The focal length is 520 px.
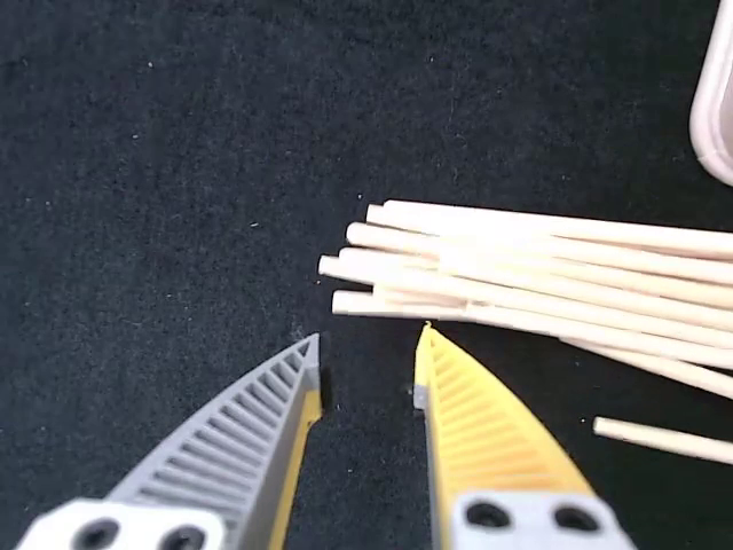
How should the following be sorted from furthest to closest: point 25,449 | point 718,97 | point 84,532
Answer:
point 25,449, point 718,97, point 84,532

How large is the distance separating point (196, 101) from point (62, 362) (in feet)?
0.296

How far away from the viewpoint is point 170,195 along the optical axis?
0.155 m

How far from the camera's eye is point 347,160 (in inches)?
5.99

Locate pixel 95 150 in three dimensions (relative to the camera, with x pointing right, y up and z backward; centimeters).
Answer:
(-7.6, 3.5, -15.5)

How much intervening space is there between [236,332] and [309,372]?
47mm

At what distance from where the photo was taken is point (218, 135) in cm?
15.3

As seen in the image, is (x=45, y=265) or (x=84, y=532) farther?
(x=45, y=265)

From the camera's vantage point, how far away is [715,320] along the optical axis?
0.142m

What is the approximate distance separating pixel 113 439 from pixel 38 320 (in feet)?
0.143

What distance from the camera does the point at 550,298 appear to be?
0.480ft

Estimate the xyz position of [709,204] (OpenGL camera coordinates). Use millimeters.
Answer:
(102, 18, -150)

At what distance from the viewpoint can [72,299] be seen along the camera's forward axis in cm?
16.0

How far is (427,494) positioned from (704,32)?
0.513ft

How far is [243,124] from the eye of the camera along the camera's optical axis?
0.499 feet

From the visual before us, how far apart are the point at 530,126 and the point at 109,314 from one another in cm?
13.7

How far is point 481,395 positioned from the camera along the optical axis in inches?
4.11

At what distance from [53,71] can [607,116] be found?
0.160m

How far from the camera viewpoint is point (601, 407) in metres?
0.157

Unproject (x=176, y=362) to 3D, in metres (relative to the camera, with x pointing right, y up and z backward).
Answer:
(-0.054, -0.029, -0.161)

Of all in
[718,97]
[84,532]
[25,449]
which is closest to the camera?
[84,532]

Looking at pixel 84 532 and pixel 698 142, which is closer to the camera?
pixel 84 532
